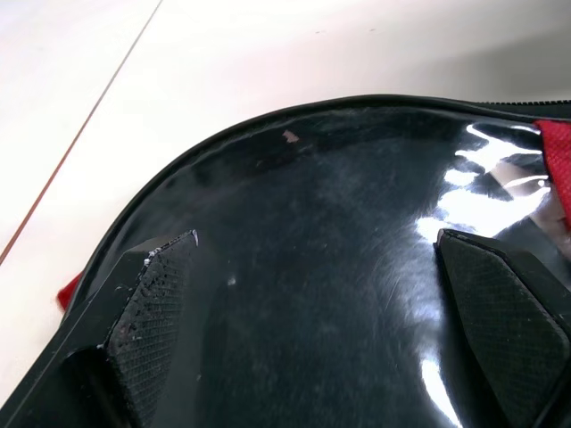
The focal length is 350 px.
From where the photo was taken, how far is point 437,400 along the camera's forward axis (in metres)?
0.083

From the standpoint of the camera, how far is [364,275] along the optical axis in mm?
104

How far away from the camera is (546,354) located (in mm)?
59

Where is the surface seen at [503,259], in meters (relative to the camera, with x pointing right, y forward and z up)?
(0.046, 0.073, -0.009)

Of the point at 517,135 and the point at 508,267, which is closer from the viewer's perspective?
the point at 508,267

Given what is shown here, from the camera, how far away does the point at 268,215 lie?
0.122 m

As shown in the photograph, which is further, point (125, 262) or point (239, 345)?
point (239, 345)

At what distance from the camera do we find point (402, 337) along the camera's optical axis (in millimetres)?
93

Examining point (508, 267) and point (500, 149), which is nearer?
point (508, 267)

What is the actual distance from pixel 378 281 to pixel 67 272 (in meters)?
0.114

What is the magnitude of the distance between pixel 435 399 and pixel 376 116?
0.303ft

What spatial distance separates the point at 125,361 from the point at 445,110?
0.399 ft

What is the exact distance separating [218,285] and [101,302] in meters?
0.049

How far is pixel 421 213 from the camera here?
0.368 ft

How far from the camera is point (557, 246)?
3.82 inches

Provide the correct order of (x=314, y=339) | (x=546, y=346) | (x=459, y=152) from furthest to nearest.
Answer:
1. (x=459, y=152)
2. (x=314, y=339)
3. (x=546, y=346)

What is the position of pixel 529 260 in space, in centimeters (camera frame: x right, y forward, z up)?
(5.1, 7.2, -0.9)

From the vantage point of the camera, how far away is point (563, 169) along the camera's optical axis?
0.342 ft

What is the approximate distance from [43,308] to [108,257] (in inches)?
1.35

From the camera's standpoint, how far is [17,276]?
0.135 meters

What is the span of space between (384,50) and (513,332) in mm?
145

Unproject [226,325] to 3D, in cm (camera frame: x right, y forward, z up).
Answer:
(-1.7, 10.2, -3.2)

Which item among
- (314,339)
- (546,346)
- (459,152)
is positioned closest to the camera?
(546,346)
